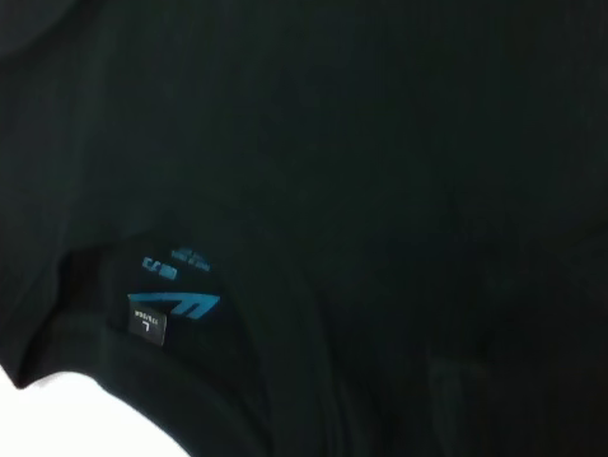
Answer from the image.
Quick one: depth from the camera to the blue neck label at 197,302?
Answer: 292 millimetres.
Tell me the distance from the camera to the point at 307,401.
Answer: 254 millimetres.
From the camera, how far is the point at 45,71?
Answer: 375 millimetres.
